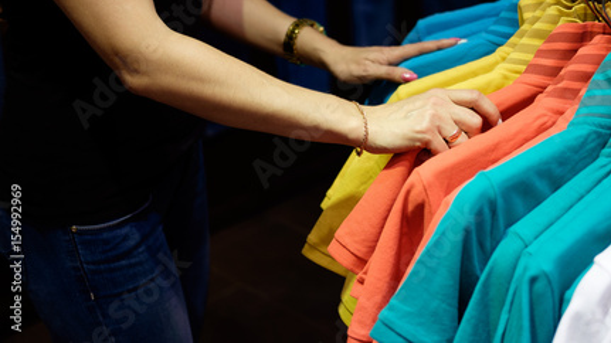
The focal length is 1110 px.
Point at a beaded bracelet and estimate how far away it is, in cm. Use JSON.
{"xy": [294, 37], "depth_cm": 150.1}
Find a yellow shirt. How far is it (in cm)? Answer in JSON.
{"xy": [455, 77], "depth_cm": 129.5}
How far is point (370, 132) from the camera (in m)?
1.186
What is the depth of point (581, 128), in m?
1.095
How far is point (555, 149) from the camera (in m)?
1.076
